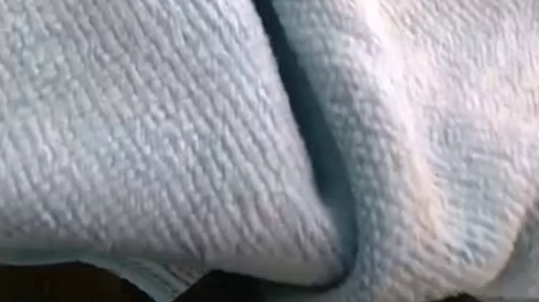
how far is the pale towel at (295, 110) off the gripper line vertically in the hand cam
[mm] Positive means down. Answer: -41
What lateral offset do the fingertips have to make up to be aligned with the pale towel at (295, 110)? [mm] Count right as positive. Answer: -8
